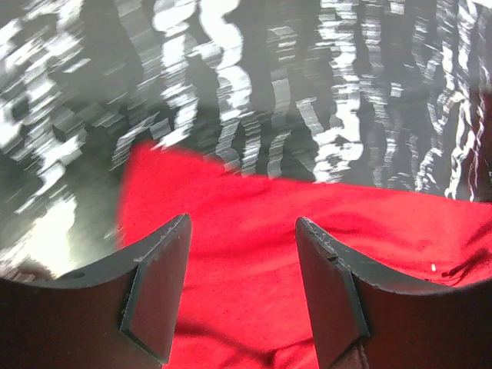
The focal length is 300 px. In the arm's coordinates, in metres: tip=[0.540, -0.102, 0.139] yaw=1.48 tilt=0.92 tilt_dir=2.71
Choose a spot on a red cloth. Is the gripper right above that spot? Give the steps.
Red cloth: pixel (243, 319)
Spot straight below the gripper: (188, 207)
Error right in the image ≈ 0.055 m
Error up in the image ≈ -0.108 m
Image right, in the arm's axes = (cos(yaw), sin(yaw)) = (cos(1.48), sin(1.48)) = (0.091, 0.996)
Image up, in the arm's axes = (-sin(yaw), cos(yaw)) = (-0.996, 0.091)
Move = error right · image right + error up · image up = 0.055 · (0.091, 0.996) + (-0.108) · (-0.996, 0.091) = (0.113, 0.045) m
Target = tip + move = (0.540, -0.102) + (0.113, 0.045) = (0.653, -0.057) m
Length of the move = √(0.113² + 0.045²) = 0.122 m
Lined up (within 0.02 m)? 0.122 ≥ 0.02, so no
